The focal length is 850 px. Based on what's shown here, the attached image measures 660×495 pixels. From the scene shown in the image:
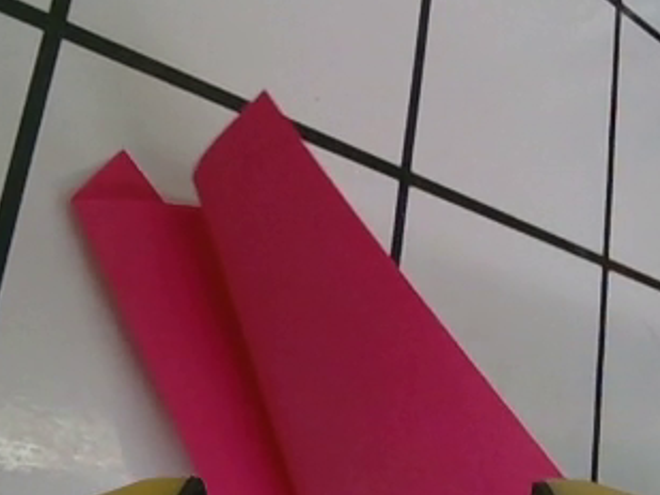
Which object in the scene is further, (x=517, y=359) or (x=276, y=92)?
(x=517, y=359)

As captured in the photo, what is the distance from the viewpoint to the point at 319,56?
0.692ft

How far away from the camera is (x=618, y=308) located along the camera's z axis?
29.2 centimetres

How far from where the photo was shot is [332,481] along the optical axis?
0.182 meters

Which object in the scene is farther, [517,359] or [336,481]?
[517,359]

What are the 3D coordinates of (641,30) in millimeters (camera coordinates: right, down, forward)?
(122, -85, 322)

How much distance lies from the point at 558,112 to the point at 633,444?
117 millimetres

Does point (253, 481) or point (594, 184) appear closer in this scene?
point (253, 481)

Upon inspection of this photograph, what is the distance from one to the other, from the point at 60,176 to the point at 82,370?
0.124ft

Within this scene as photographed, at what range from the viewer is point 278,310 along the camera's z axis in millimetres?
183

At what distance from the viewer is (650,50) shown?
32.4cm

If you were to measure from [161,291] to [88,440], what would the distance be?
1.27 inches

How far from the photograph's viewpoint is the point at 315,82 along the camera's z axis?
21.0 centimetres

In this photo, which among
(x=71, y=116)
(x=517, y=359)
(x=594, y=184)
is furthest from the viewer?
(x=594, y=184)

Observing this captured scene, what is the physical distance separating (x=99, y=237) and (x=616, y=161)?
7.91 inches

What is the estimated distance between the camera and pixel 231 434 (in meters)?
0.183

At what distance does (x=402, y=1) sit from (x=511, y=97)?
52 mm

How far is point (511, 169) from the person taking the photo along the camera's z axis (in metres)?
0.259

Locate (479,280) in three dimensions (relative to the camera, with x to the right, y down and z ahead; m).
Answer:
(0.043, 0.009, 0.244)

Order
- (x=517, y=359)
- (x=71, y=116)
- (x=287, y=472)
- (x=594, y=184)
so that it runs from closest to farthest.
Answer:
(x=71, y=116), (x=287, y=472), (x=517, y=359), (x=594, y=184)

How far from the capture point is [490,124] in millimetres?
254

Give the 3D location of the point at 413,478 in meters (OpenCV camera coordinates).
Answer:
(0.017, 0.048, 0.177)

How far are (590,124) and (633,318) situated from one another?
0.232 ft
